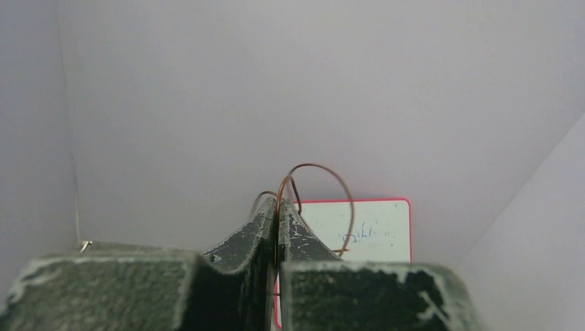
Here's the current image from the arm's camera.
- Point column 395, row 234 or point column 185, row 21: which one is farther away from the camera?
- Point column 395, row 234.
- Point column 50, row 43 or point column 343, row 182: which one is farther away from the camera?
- Point column 343, row 182.
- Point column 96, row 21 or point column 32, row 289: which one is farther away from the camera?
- Point column 96, row 21.
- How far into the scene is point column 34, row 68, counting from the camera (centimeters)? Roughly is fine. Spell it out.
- Forty-seven centimetres.
